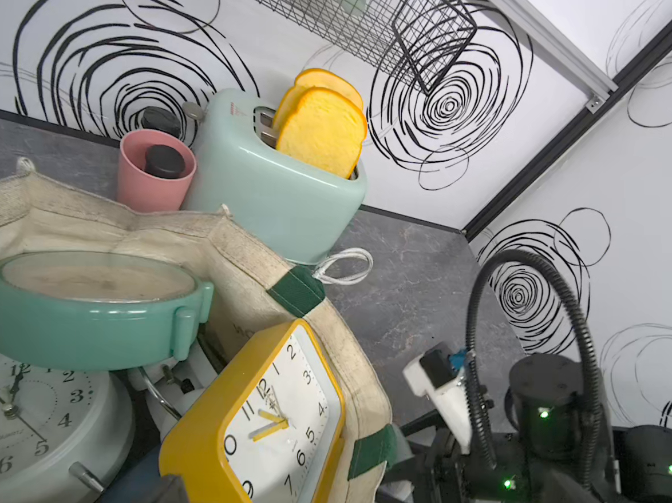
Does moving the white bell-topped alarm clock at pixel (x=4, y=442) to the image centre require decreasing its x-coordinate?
No.
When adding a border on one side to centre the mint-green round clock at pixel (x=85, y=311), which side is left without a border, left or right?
Right.
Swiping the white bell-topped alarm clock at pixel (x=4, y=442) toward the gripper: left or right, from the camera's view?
Right.
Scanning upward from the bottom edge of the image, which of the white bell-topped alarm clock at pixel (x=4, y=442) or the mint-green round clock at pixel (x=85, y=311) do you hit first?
The white bell-topped alarm clock.
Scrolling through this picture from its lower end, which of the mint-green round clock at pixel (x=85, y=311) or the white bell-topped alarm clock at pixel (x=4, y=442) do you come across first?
The white bell-topped alarm clock.
